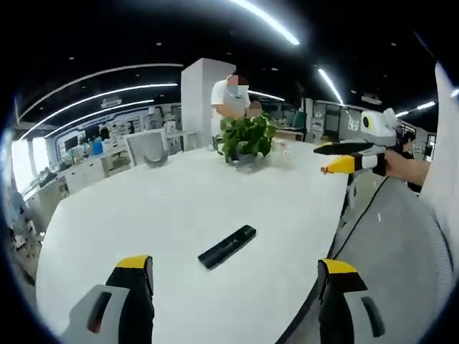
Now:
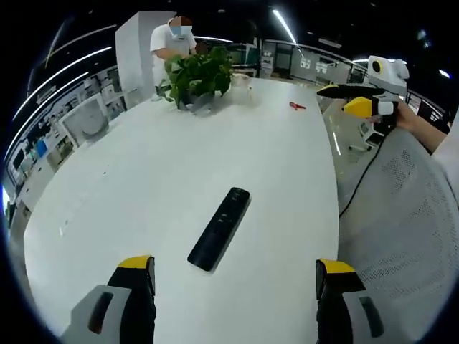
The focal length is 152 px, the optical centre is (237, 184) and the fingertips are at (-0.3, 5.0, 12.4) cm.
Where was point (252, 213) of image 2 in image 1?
[254, 244]
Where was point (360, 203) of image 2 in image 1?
[353, 247]
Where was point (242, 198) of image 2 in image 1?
[249, 233]
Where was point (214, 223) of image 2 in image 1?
[225, 242]
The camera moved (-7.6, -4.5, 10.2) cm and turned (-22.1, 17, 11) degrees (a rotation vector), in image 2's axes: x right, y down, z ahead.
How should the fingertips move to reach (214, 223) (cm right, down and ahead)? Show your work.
Match in image 1: (225, 242)
Lens distortion: too large to triangulate
Estimated depth ≈ 22.7 cm
Right of the camera ≈ -3.5 cm
Down from the camera ≈ 6.0 cm
From the fingertips = (right, down, depth) − fingertips = (-3.5, 6.0, 22.7) − (-0.3, 5.0, 12.4) = (-3.2, 1.0, 10.3) cm
Between the fingers? no
